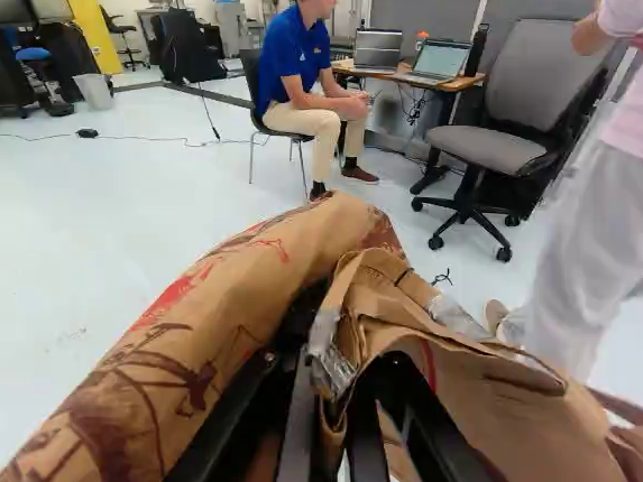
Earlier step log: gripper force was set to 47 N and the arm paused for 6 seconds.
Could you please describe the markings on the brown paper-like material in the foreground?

It has red and dark brown printed or drawn markings, including curving lines.

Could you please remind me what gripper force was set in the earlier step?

47 N.

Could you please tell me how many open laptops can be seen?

Two laptops.

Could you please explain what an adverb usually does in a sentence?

An adverb usually modifies a verb, an adjective or another adverb.

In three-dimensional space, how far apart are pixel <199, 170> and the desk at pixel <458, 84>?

Roughly 6.4 ft.

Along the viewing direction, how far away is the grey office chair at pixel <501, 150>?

The grey office chair at pixel <501, 150> sits about 3.9 ft away.

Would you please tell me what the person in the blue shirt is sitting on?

A chair with thin metal legs.

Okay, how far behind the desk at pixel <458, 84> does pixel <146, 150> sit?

My estimate is 3.9 ft.

